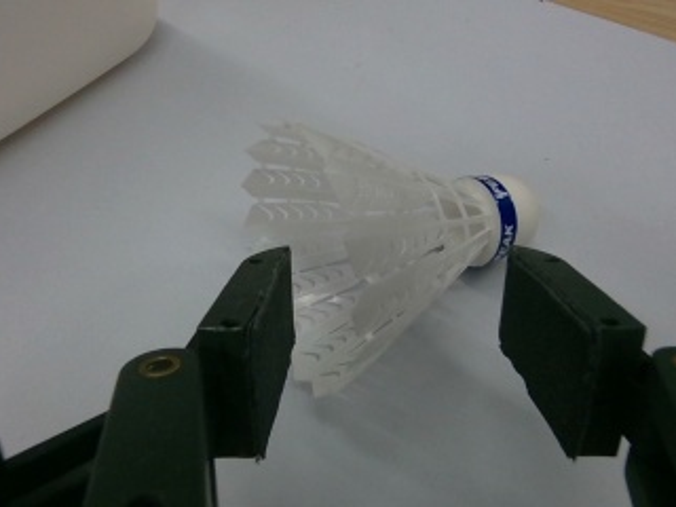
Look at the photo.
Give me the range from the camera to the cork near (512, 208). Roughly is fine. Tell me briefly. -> Looks like 12 centimeters.
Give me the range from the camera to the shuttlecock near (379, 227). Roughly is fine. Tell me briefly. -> Looks like 9 centimeters.
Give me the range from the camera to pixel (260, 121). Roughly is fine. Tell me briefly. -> Looks like 18 centimeters.
